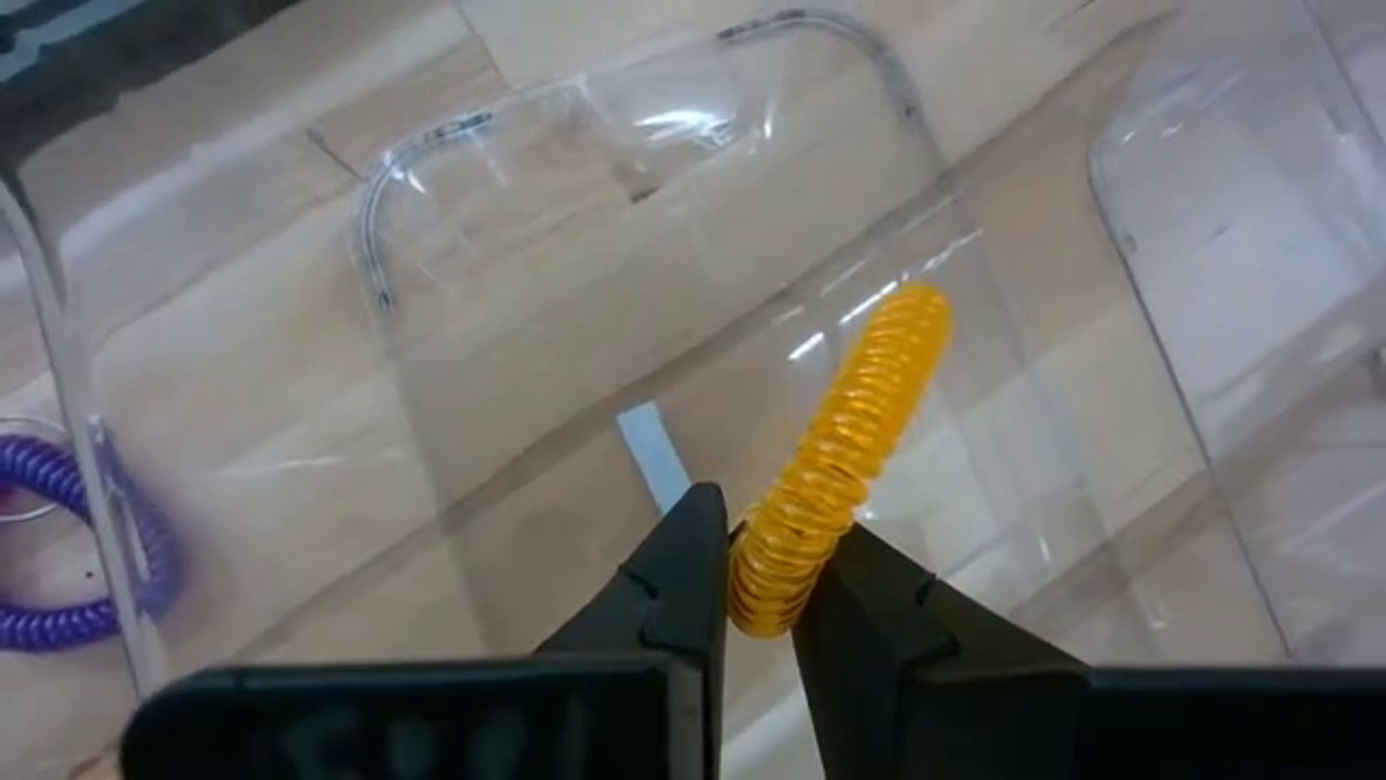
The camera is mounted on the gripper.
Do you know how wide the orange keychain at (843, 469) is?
10 mm wide.
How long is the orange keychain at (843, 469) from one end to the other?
I'd say 51 mm.
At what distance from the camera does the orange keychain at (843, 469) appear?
It's 85 mm away.
